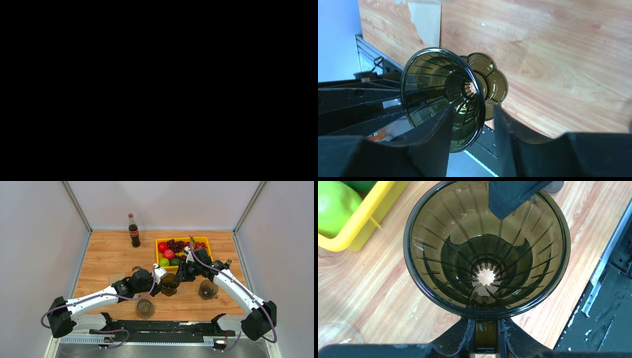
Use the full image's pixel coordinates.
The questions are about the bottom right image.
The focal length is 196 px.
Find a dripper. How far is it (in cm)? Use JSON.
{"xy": [488, 247], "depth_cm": 17.8}
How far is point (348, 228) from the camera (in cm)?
22.9
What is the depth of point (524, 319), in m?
0.307
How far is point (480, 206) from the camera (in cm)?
15.3
